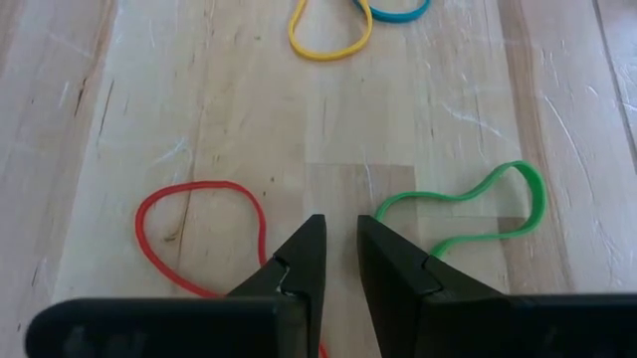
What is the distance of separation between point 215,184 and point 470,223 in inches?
3.89

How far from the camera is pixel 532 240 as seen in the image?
120mm

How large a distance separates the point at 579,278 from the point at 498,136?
2.34 inches

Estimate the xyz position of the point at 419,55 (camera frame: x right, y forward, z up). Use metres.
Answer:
(0.046, 0.141, 0.054)

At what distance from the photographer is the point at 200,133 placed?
5.22 inches

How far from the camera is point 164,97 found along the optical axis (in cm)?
13.7

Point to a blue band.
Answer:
[399, 10]

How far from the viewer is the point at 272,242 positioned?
0.395 ft

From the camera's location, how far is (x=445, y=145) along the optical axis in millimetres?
130

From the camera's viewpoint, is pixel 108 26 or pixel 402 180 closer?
pixel 402 180

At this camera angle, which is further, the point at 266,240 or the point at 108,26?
the point at 108,26

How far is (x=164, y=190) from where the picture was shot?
4.97 inches

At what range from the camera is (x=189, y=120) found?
0.134 m

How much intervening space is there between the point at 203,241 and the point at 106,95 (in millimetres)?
78

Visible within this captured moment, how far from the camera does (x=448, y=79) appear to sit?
0.138m

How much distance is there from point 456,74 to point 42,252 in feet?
0.590

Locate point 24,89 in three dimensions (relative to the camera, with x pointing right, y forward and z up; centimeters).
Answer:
(-12.6, 13.9, 3.9)

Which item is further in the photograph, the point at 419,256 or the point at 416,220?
the point at 416,220
